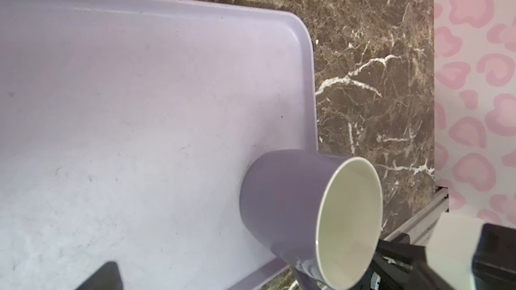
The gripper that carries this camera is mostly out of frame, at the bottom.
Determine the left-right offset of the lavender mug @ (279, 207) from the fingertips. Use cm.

1.5 to the right

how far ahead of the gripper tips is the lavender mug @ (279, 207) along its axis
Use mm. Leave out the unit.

102

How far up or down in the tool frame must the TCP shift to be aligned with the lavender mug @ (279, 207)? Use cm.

6.9 down

